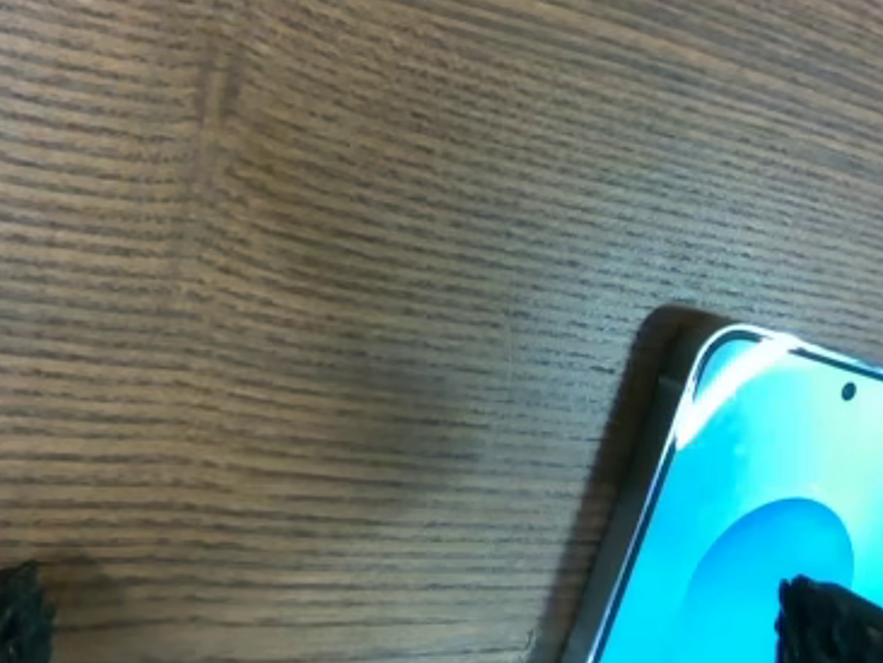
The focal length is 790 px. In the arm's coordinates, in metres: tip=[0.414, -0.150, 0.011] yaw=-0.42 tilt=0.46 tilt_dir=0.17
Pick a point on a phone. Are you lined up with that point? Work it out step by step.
Phone: at (799, 444)
Going straight down, the gripper lands at: (364, 539)
Error right in the image ≈ 0.078 m
Error up in the image ≈ 0.007 m
Image right, in the arm's axes = (cos(yaw), sin(yaw)) = (cos(-0.42), sin(-0.42)) = (0.913, -0.408)
Image up, in the arm's axes = (-sin(yaw), cos(yaw)) = (0.408, 0.913)
Move = error right × image right + error up × image up = 0.078 × (0.913, -0.408) + 0.007 × (0.408, 0.913) = (0.074, -0.025) m
Target = tip + move = (0.414, -0.150) + (0.074, -0.025) = (0.488, -0.175) m
Length of the move = √(0.074² + (-0.025)²) = 0.078 m
Lined up (within 0.02 m)? 0.078 ≥ 0.02, so no
